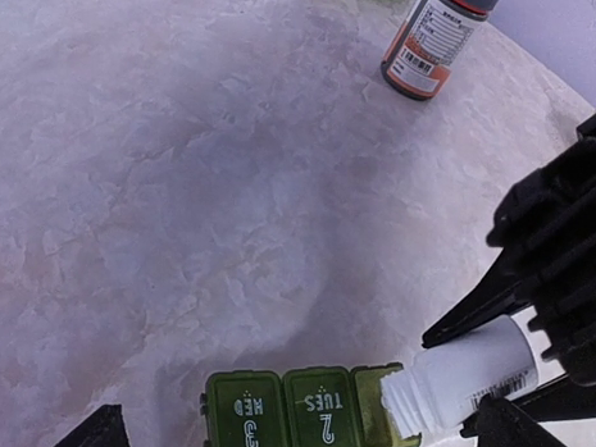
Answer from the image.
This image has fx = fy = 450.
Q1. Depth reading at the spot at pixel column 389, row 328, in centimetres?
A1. 22.3 cm

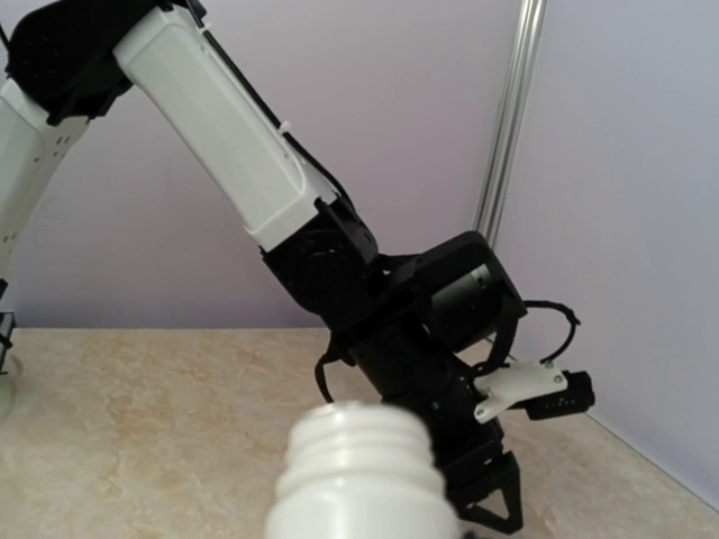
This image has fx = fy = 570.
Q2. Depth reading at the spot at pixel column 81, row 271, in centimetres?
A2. 74.3 cm

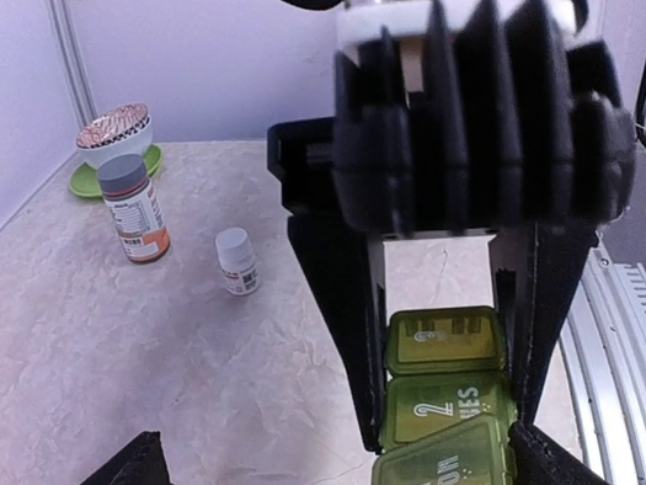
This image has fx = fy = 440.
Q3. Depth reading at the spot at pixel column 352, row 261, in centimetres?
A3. 11.5 cm

